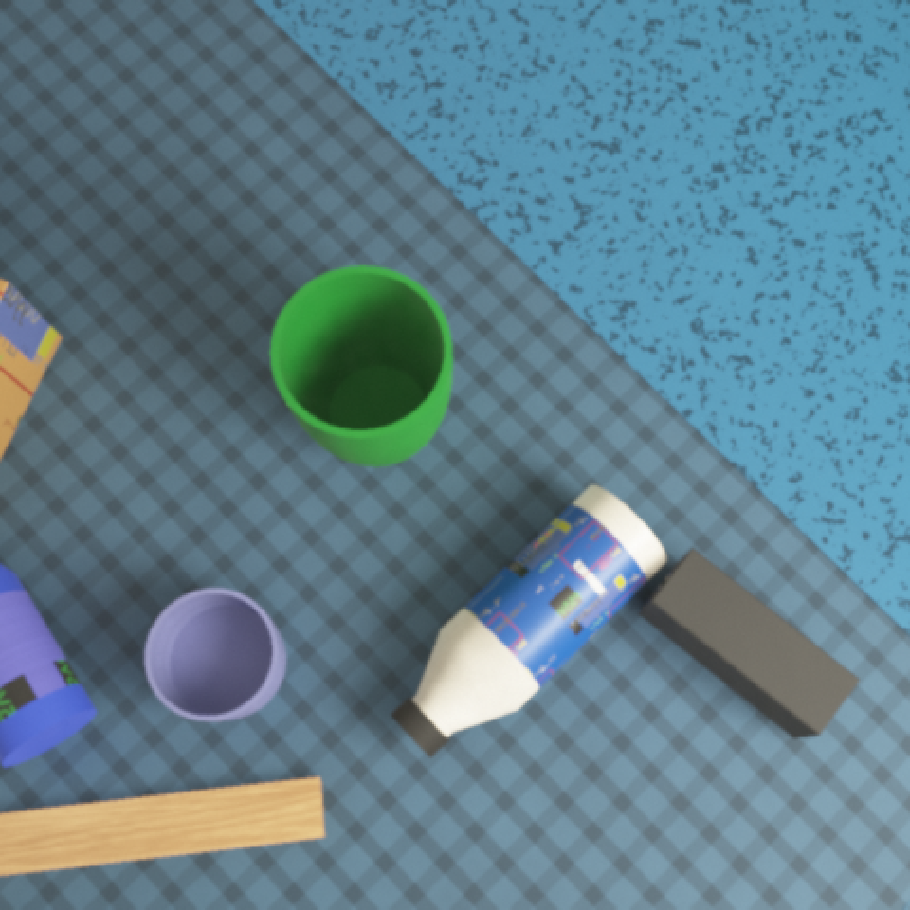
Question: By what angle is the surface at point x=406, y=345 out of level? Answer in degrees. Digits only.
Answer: 79

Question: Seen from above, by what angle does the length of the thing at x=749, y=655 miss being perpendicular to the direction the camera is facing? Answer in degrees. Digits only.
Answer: 40

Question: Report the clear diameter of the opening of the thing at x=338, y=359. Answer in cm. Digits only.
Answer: 7.9

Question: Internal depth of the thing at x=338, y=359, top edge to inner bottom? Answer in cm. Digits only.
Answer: 10.7

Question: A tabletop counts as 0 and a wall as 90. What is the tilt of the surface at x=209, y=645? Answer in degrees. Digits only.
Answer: 0

